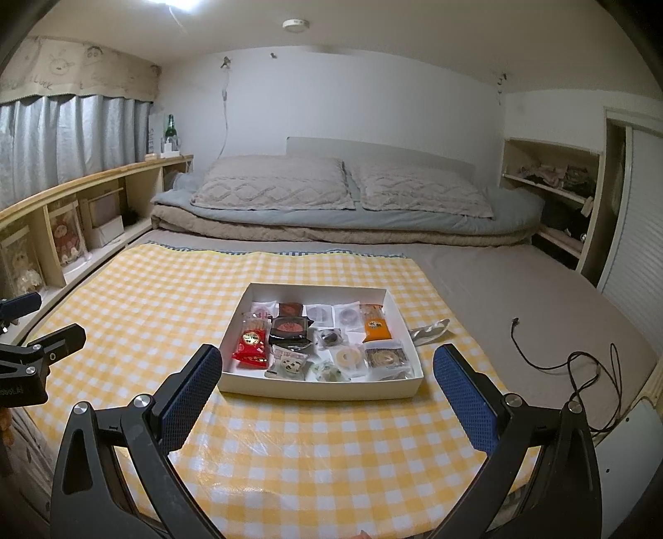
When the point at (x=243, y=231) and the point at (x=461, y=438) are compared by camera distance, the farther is the point at (x=243, y=231).
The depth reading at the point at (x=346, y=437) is 299 millimetres.
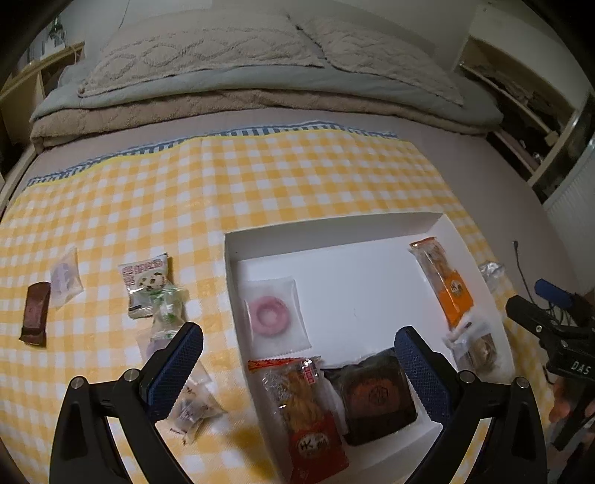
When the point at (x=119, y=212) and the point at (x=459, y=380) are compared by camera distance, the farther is the point at (x=119, y=212).
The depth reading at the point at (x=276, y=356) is 188 millimetres.
